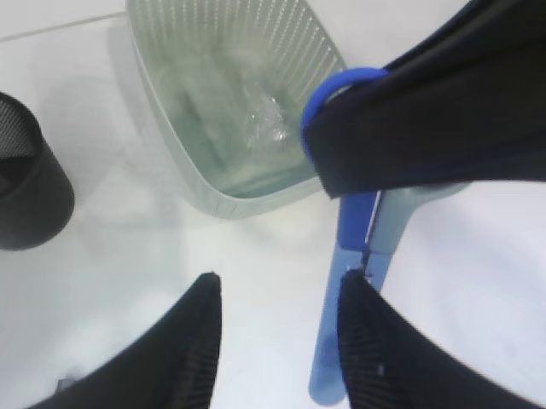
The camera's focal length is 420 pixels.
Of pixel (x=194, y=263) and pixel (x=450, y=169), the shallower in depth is pixel (x=450, y=169).
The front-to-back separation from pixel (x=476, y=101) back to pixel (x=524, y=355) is 11.9 inches.
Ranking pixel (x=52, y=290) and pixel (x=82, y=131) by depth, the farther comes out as pixel (x=82, y=131).
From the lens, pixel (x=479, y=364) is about 15.0 inches away.
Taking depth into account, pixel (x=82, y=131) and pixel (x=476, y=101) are 14.7 inches apart.
